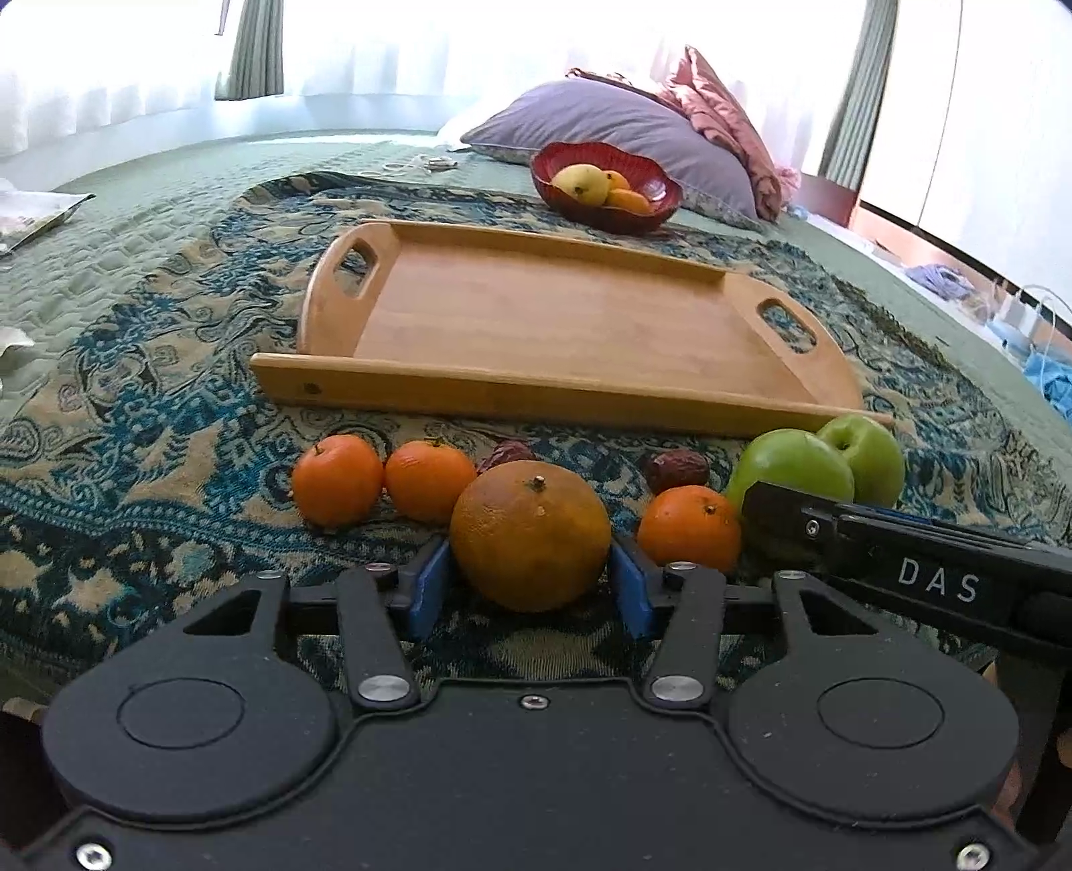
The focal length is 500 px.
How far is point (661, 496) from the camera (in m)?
0.183
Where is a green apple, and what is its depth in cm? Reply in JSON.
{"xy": [787, 457], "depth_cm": 18.0}
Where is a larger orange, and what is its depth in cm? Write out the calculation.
Pixel: (530, 527)
Opposite edges: (453, 515), (606, 557)
Size in pixels = √((606 − 453)² + (557 − 515)²) = 159 px
Physical size ≈ 4.5 cm
Distance = focal length × physical size / size in pixels = 500 × 4.5 / 159 = 14.2 cm
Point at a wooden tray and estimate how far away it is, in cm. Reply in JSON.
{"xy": [470, 321], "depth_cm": 30.7}
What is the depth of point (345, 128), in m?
1.484
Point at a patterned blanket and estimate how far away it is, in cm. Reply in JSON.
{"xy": [147, 467], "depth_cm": 16.7}
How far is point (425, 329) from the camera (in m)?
0.291
